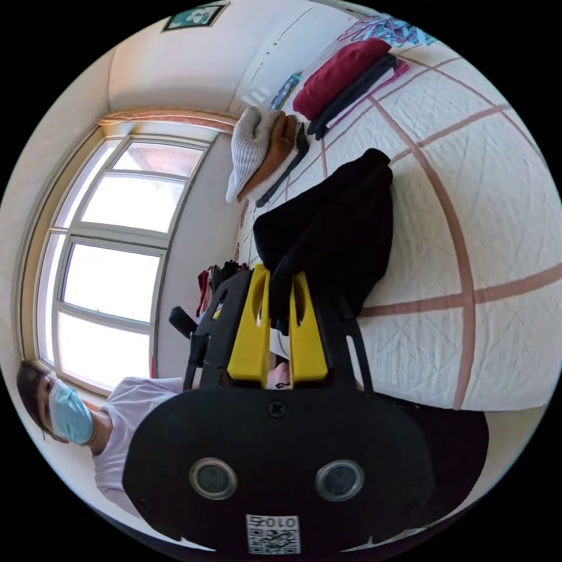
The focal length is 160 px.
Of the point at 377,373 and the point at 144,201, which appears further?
the point at 144,201

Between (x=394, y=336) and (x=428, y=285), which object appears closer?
(x=428, y=285)

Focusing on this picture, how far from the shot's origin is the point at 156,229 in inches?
44.45

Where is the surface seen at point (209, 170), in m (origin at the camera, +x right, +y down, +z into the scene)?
(-0.687, -1.111, 1.239)

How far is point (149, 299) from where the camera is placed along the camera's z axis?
42.19 inches

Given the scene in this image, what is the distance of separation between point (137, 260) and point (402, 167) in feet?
5.387

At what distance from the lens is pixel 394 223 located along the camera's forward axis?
0.162 metres

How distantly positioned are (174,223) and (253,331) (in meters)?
1.434

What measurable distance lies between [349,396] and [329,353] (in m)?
0.022

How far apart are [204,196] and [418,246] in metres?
1.533

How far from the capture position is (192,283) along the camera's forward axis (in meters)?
1.114

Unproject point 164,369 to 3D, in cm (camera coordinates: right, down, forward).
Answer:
(-85.8, 59.5, 93.1)

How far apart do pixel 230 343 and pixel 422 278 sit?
0.179m

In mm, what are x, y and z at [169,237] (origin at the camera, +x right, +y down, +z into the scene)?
(-883, -395, 1083)

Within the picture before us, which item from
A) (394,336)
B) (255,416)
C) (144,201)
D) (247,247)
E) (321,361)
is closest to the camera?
(255,416)

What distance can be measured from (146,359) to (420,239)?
1.657 m

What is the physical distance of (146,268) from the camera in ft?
3.559

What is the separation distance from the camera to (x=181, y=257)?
109.9cm

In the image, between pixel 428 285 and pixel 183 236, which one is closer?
pixel 428 285

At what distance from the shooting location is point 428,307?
12.1 centimetres

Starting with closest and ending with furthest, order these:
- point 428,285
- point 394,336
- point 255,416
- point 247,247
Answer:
point 255,416 < point 428,285 < point 394,336 < point 247,247

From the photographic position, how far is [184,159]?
4.323ft

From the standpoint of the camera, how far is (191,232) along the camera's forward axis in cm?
114.0
